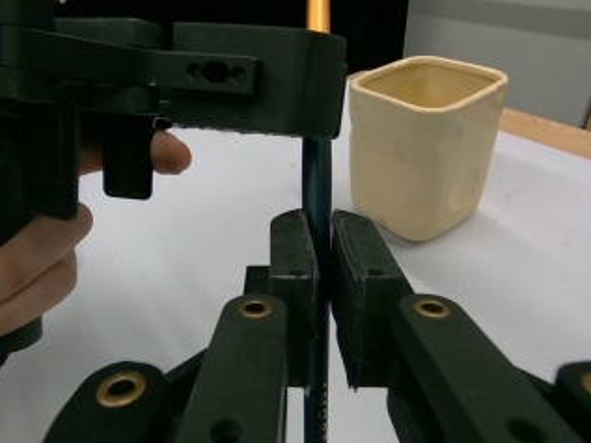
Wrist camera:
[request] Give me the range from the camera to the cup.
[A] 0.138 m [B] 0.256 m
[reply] B
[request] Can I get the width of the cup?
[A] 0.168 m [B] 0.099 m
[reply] B
